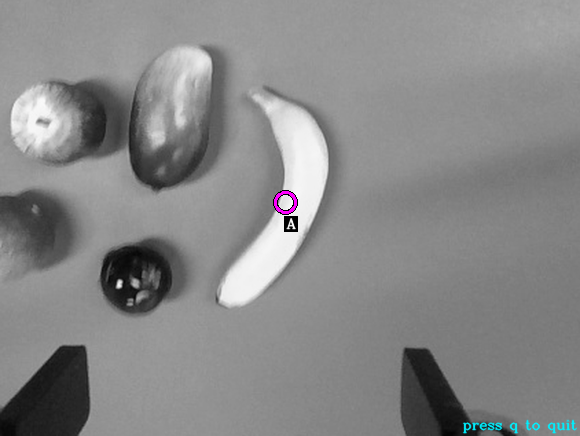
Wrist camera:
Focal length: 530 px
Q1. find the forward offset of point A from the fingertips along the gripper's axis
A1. Around 27.6 centimetres

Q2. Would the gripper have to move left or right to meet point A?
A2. Right

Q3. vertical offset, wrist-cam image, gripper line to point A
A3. Up 1.4 centimetres

